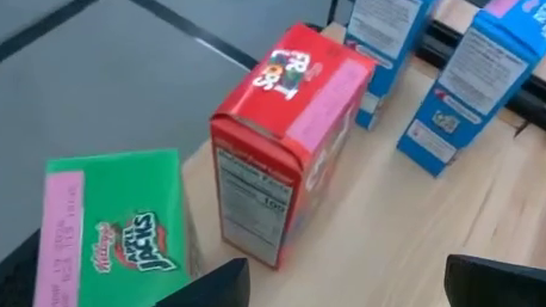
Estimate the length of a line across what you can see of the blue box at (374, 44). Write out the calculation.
Real size ~ 4.2 cm
Opposite edges: (347, 30), (406, 60)
Size in pixels = sqrt((406 - 347)**2 + (60 - 30)**2) = 66 px
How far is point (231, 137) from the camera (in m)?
0.15
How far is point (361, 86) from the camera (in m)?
0.17
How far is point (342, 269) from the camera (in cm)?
25.5
